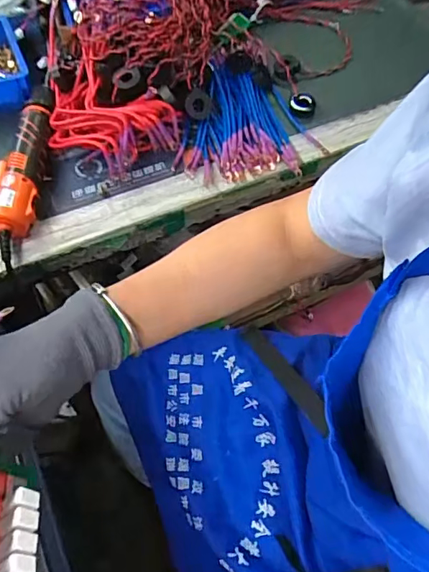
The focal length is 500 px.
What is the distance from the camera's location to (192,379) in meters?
0.62

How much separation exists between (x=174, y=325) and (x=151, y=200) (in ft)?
0.81

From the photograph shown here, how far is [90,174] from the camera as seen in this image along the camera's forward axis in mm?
609

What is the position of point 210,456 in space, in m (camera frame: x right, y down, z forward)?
(-0.005, 0.199, 0.584)

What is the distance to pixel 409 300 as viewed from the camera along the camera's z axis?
27.9cm

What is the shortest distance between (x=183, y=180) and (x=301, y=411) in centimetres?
30.2

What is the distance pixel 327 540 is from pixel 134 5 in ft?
2.16

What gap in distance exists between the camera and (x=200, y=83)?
2.065 feet

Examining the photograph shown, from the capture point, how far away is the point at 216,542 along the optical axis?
0.54m

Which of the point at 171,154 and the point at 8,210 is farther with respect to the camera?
the point at 171,154

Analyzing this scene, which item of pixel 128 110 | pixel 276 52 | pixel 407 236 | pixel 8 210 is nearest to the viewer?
pixel 407 236

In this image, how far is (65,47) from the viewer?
2.228 feet

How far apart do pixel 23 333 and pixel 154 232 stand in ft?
0.93

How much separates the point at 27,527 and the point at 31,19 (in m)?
0.70

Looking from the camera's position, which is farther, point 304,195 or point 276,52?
point 276,52

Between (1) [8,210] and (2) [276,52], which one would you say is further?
(2) [276,52]

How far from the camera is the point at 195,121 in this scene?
64.5 centimetres

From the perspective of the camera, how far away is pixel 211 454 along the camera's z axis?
1.914 feet

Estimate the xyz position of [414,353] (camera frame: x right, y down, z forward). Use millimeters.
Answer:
(108, 36, 265)

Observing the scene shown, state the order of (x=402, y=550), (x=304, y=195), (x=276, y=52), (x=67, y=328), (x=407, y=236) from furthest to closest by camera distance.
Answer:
1. (x=276, y=52)
2. (x=304, y=195)
3. (x=67, y=328)
4. (x=407, y=236)
5. (x=402, y=550)

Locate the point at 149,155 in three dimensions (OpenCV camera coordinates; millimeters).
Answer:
(-80, -163, 617)

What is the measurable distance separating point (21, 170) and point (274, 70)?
0.38 metres

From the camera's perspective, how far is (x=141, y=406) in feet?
2.16
